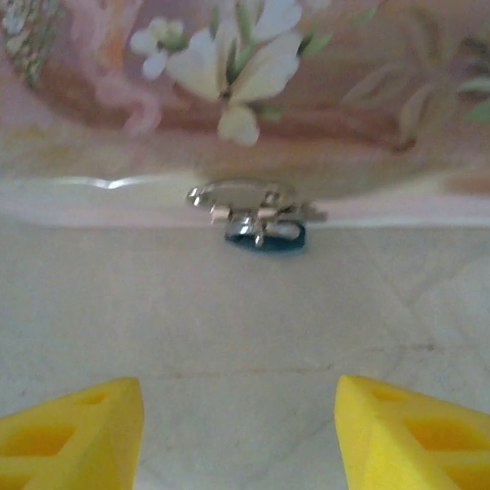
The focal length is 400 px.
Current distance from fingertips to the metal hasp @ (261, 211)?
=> Roughly 43 mm.
